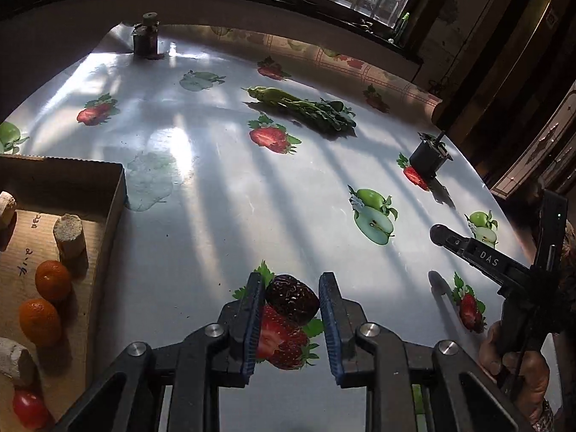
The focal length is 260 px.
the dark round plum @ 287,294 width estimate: 0.7 in
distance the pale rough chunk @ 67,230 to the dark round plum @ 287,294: 7.2 in
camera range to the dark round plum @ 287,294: 4.6 in
